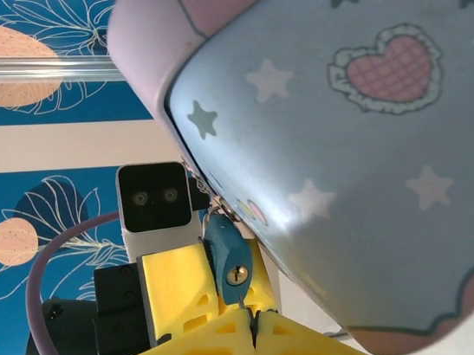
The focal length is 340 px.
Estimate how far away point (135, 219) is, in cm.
20.3
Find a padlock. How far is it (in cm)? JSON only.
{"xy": [231, 259], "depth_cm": 11.5}
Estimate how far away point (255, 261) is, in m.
0.131
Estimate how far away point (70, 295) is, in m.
0.733
